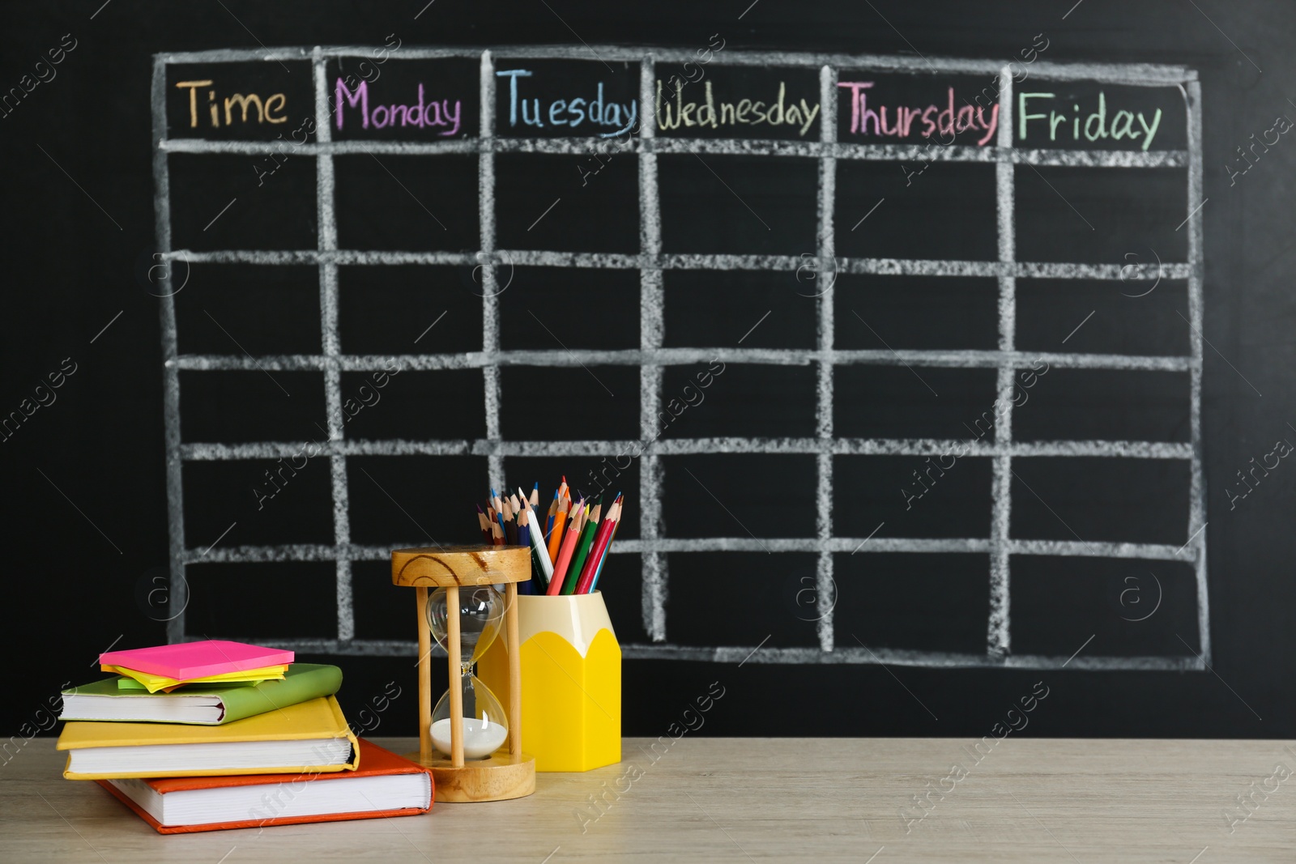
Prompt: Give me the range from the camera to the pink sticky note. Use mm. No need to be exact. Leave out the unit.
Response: 885

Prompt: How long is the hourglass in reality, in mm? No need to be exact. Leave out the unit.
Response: 138

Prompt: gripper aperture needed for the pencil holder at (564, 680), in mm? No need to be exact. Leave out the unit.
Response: 74

